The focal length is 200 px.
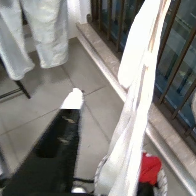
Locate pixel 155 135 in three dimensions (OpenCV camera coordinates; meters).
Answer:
(0.357, 0.236, 1.225)

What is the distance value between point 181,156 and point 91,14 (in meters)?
1.27

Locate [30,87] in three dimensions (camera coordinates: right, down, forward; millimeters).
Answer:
(-536, -87, 1724)

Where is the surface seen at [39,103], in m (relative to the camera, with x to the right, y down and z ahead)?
(-0.443, 0.041, 1.640)

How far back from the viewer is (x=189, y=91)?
3.091ft

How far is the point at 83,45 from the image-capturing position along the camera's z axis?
181.3cm

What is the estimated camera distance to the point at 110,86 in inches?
64.18

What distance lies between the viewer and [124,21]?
1267mm

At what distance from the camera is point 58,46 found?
1.21 metres

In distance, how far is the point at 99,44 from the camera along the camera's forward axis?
1.56 metres

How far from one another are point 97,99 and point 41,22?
0.71 m

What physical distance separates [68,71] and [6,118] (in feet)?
1.95

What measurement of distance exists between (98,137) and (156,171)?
1.751ft

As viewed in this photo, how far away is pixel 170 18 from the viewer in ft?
2.88

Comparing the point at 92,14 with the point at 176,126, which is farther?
the point at 92,14

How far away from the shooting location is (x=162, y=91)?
47.11 inches

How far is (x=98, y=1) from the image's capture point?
1.44 metres

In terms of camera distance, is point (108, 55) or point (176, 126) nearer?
point (176, 126)

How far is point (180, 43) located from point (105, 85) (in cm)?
82.0

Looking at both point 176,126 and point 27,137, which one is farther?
point 27,137

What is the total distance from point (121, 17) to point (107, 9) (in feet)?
0.64
